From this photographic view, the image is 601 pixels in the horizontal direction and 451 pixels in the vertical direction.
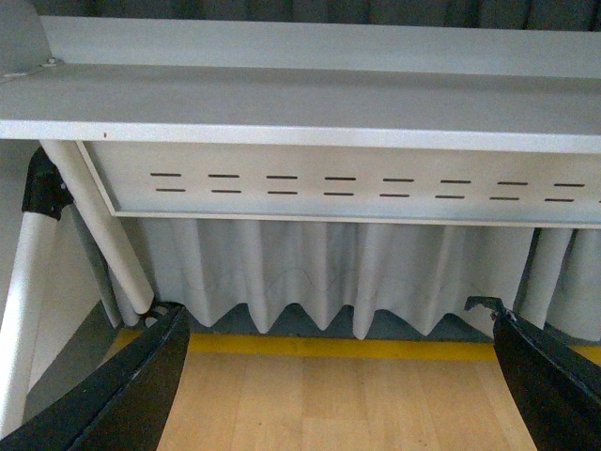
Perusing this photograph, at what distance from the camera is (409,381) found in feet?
2.495

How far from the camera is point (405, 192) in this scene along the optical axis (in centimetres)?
58.5

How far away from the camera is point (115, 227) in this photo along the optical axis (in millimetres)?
625

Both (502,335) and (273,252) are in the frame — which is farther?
(273,252)

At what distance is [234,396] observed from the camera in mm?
725

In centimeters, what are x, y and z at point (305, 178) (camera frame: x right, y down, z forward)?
(0.8, -7.9, 57.2)

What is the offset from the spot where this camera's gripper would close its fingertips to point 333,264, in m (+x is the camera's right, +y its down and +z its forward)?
(0.059, 0.046, 0.659)

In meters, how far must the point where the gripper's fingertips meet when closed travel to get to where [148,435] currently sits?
0.052

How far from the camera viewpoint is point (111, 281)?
2.540 ft

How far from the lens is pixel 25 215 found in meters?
0.516

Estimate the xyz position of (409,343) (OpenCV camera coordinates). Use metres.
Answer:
(0.248, 0.254, 0.845)

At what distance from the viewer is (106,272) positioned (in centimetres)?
76.8

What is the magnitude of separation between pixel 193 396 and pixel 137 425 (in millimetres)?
726

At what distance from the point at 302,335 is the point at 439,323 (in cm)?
31.2

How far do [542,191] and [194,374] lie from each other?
718 mm

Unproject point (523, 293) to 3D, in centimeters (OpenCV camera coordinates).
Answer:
(45.4, 12.7, 75.6)

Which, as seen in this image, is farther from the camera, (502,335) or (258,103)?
(258,103)

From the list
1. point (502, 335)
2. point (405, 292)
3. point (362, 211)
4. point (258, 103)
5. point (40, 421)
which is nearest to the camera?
point (40, 421)

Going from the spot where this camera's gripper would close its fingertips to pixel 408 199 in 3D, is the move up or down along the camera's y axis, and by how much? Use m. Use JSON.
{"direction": "up", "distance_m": 0.071}

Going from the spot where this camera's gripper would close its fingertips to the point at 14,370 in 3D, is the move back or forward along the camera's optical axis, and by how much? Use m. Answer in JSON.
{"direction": "forward", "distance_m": 0.359}

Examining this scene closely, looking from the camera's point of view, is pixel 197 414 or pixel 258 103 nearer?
pixel 258 103

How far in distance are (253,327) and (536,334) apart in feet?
2.706

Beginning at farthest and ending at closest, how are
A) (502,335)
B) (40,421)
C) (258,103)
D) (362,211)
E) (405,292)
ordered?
(405,292), (362,211), (258,103), (502,335), (40,421)

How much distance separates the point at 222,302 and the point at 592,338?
75.9 centimetres

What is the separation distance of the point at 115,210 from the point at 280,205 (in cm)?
26.3

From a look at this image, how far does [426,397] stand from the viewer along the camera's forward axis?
72.7cm

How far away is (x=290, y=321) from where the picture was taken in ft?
2.809
